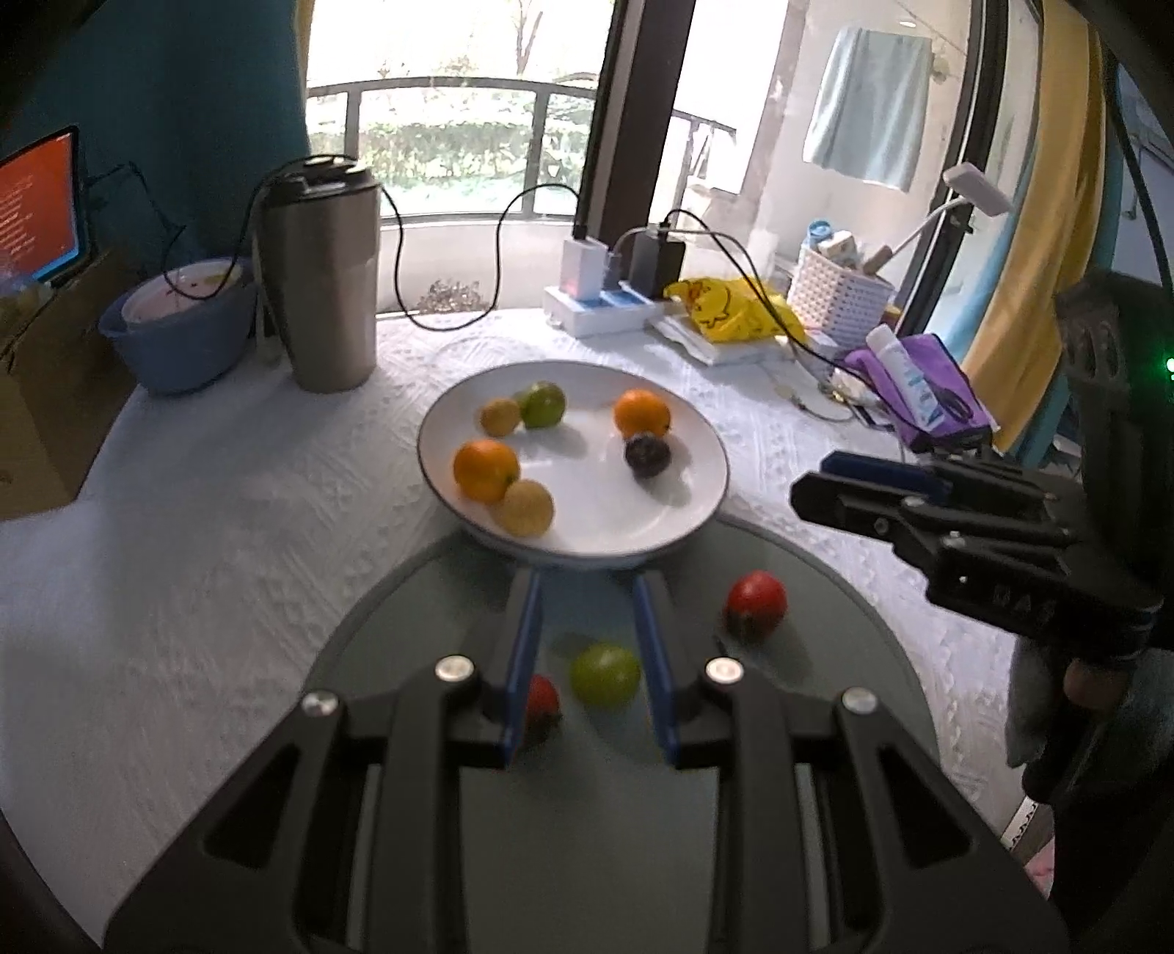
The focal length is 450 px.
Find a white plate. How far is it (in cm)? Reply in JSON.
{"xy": [683, 528], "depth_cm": 22.0}
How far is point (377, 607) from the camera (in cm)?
18.7
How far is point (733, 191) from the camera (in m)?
1.79
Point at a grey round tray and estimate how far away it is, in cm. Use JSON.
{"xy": [441, 588], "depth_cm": 20.2}
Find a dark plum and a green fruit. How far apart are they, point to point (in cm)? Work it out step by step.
Dark plum: at (647, 456), depth ≈ 25.5 cm
Green fruit: at (604, 673), depth ≈ 16.0 cm
Offset in the image plane ≈ 9.1 cm
Depth offset = 25.5 - 16.0 = 9.5 cm
Straight-line distance = √(offset in the image plane² + depth offset²) = √(9.1² + 9.5²) = 13.2 cm
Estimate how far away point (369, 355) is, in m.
0.31
